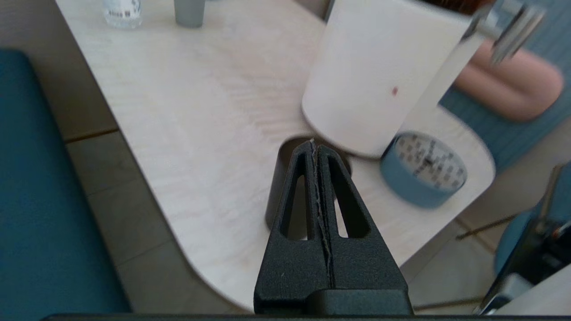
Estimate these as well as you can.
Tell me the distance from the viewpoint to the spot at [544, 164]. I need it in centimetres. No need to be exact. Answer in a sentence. From where the picture was taken, the spot at [544, 164] is about 124 centimetres away.
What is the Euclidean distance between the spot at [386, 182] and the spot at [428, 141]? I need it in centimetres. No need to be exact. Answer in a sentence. The distance from the spot at [386, 182] to the spot at [428, 141] is 11 centimetres.
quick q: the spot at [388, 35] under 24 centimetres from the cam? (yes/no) no
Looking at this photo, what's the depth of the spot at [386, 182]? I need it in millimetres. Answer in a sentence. In this image, the depth of the spot at [386, 182] is roughly 470 millimetres.
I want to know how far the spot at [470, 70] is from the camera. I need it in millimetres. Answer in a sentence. The spot at [470, 70] has a depth from the camera of 1182 millimetres.
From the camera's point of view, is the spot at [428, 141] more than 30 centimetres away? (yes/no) yes
